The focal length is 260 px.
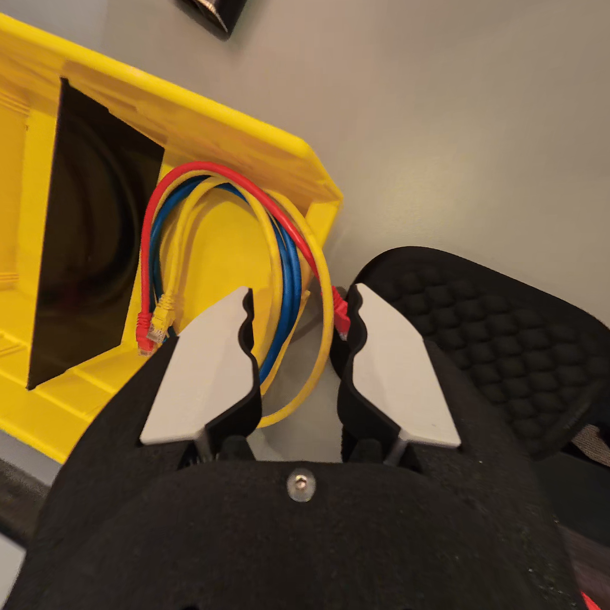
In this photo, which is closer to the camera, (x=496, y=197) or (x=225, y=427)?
(x=225, y=427)

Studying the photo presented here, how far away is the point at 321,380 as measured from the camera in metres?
0.225

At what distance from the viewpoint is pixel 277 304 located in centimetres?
14.3

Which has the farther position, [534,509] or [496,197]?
[496,197]

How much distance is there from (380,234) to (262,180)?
0.300 feet

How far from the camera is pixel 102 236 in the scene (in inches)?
7.26

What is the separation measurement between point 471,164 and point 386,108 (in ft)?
0.224

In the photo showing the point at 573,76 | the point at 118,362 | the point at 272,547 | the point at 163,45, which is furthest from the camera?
the point at 118,362

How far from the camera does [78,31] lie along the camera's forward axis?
197mm

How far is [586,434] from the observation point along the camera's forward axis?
0.371m

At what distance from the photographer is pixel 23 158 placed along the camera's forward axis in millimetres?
226

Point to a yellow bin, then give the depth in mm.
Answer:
[198,109], 97 mm

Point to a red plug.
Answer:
[340, 313]

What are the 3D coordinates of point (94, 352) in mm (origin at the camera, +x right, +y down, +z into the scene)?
(-182, 41, 221)

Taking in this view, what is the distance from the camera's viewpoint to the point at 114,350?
0.239 metres

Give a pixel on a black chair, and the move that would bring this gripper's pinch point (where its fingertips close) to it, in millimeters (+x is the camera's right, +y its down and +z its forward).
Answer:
(495, 330), offset (128, 25, 27)

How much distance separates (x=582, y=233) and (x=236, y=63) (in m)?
0.261

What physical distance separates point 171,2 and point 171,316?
226 mm

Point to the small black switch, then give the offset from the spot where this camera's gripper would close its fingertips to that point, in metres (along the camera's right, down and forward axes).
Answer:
[211,13], offset (-0.058, -0.177, 0.019)

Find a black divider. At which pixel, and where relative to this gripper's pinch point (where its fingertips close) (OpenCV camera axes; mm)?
(92, 231), offset (-145, -42, 32)

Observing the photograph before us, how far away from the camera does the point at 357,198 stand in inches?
7.37

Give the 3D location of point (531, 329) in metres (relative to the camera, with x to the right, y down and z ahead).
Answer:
(0.147, 0.016, 0.166)
